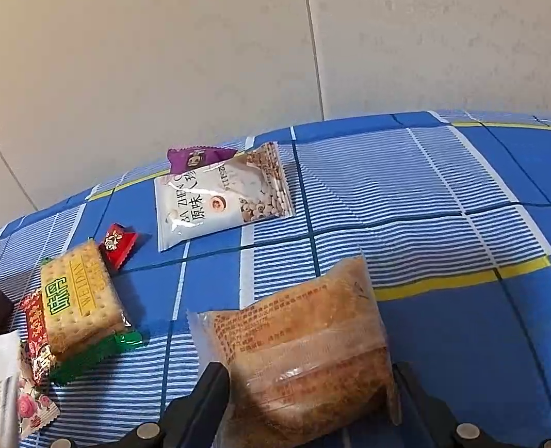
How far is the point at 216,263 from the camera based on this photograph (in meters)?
0.178

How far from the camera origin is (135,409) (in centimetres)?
12.1

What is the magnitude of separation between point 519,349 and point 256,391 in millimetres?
116

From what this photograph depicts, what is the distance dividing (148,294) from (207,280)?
39 millimetres

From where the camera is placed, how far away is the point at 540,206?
158mm

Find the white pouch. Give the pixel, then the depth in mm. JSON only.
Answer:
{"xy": [221, 201], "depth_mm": 192}

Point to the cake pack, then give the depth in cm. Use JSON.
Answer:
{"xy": [308, 362], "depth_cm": 10.1}

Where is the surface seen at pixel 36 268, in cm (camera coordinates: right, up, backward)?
(-22.1, -2.7, -22.9)

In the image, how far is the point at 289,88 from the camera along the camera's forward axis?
299 mm

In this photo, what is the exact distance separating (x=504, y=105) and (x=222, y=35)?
1.076ft

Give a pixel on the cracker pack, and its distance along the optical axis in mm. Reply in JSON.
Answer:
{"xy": [79, 298], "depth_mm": 156}

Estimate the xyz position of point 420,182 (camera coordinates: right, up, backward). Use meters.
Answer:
(0.095, 0.031, -0.194)

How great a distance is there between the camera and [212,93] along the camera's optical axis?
29.6 centimetres

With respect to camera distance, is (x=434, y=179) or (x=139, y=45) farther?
(x=139, y=45)

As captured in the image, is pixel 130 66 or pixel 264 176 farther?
pixel 130 66

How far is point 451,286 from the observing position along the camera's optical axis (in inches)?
5.29

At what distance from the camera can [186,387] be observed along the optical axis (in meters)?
0.125

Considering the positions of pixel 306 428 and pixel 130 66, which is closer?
pixel 306 428

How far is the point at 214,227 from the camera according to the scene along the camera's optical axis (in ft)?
0.631

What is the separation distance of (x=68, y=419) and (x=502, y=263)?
9.95 inches
